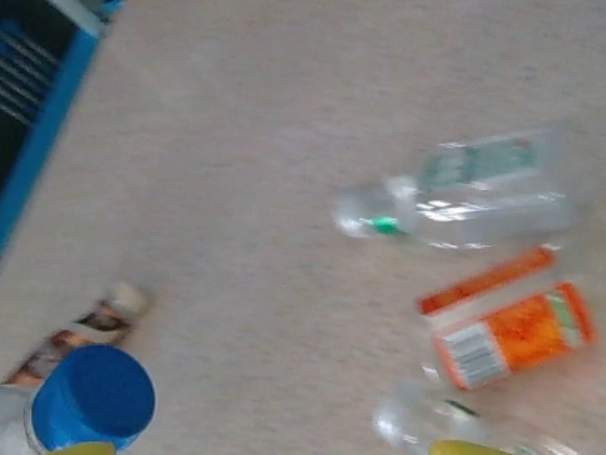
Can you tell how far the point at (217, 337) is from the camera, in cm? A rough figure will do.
48 cm from the camera.
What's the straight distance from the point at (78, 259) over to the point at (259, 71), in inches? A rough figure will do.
Around 11 in.
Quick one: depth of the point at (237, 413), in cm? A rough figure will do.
The camera is 44 cm from the point at (237, 413).
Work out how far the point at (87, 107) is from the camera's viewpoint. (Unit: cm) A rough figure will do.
78 cm from the camera.
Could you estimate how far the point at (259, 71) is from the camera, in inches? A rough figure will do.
Roughly 24 in.
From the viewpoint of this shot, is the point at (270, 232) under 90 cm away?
Yes
